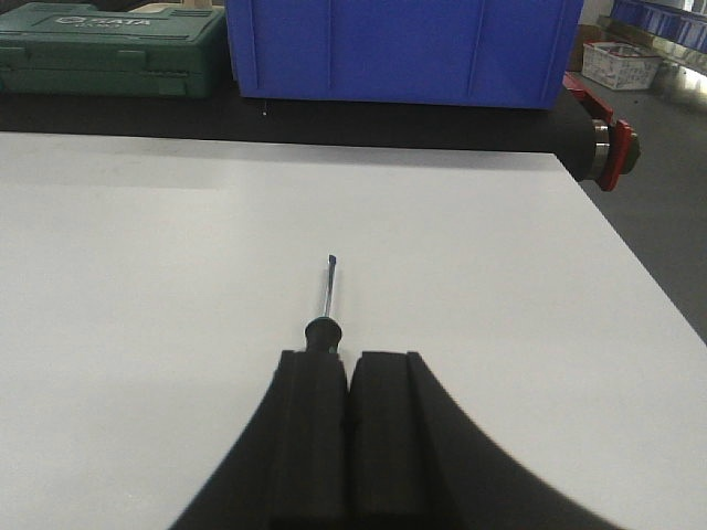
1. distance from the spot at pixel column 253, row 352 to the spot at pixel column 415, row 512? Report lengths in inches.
13.0
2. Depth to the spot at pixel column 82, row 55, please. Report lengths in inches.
28.4
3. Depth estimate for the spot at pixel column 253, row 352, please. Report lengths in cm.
39.2
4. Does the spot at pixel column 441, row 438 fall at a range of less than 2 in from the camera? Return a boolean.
False
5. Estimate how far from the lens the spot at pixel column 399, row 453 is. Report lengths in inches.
3.3
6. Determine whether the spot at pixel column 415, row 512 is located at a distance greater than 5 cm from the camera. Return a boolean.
True
